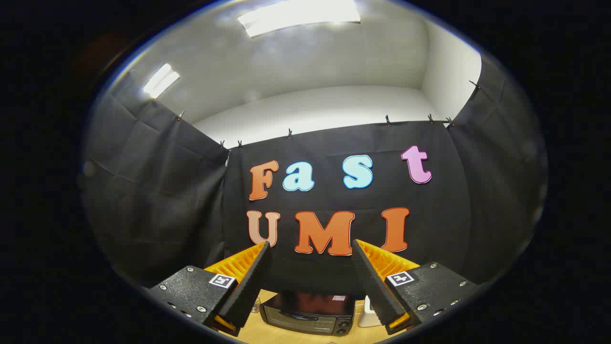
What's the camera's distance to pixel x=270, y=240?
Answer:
0.882 meters
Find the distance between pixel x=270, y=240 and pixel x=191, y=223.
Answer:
0.557 meters
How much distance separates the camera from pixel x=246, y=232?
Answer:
0.951 meters
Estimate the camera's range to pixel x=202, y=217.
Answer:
0.877 meters
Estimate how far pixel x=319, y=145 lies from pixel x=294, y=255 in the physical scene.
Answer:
0.815 meters
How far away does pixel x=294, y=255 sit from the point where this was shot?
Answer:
0.802 meters
